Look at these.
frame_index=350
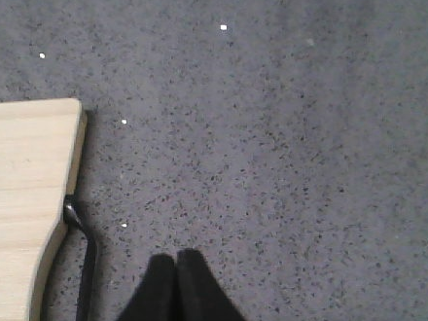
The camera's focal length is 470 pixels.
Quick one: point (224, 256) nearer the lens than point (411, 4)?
Yes.

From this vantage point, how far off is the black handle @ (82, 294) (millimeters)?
243

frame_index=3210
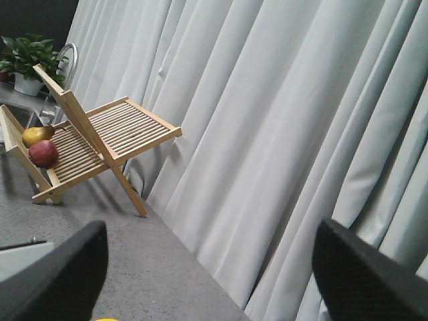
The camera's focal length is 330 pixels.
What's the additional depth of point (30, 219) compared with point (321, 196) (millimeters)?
94

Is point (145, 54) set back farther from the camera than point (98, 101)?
No.

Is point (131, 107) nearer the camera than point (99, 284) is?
No.

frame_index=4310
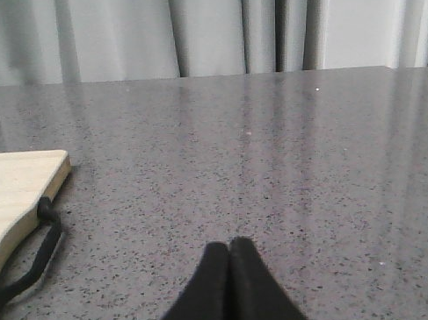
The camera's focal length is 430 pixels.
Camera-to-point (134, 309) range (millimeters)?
232

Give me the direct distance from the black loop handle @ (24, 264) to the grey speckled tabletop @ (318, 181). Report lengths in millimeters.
224

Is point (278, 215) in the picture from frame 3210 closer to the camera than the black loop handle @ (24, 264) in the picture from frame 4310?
No.

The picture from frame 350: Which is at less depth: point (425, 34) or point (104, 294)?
point (104, 294)

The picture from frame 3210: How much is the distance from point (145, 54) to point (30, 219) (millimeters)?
743

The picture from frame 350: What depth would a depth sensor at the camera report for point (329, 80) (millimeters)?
354

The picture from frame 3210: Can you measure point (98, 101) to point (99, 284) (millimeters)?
1464

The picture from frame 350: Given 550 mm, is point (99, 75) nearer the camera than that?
Yes.

